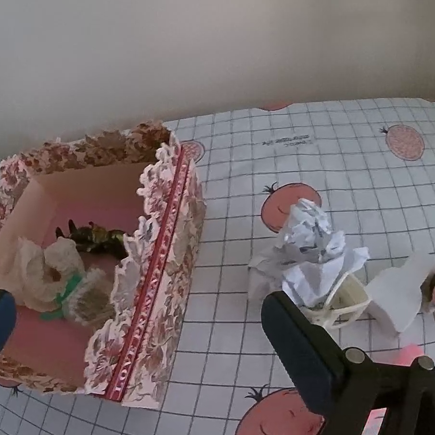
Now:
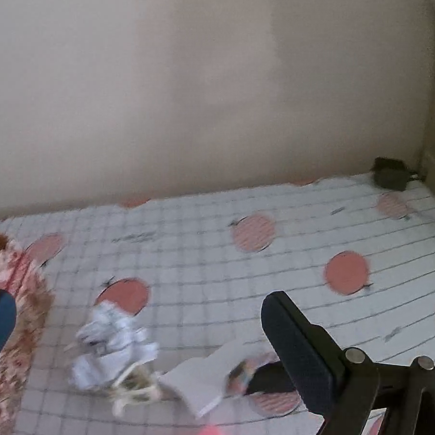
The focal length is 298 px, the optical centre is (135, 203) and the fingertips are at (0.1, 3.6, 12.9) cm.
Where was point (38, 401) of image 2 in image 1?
[203, 338]
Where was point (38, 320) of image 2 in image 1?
[196, 235]
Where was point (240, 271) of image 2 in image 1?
[405, 178]
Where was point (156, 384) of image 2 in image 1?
[369, 297]
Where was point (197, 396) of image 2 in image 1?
[397, 311]
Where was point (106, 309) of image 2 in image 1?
[309, 207]
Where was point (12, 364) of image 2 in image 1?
[176, 292]
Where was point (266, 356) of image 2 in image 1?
out of view
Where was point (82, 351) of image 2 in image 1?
[283, 263]
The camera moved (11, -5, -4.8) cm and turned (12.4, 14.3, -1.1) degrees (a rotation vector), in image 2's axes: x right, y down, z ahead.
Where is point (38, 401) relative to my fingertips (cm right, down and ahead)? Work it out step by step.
In image 1: (203, 338)
Lens distortion: too large to triangulate
Estimated depth ≈ 26.7 cm
Right of the camera ≈ -11.0 cm
Down from the camera ≈ 22.2 cm
From the fingertips = (right, down, depth) - fingertips = (-11.0, 22.2, 26.7) - (0.1, 3.6, 12.9) = (-11.1, 18.6, 13.8) cm
Between the fingers? no
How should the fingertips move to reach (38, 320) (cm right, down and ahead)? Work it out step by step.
In image 1: (196, 235)
Lens distortion: too large to triangulate
Estimated depth ≈ 34.1 cm
Right of the camera ≈ -12.3 cm
Down from the camera ≈ 14.7 cm
From the fingertips = (right, down, depth) - fingertips = (-12.3, 14.7, 34.1) - (0.1, 3.6, 12.9) = (-12.4, 11.1, 21.2) cm
Between the fingers? no
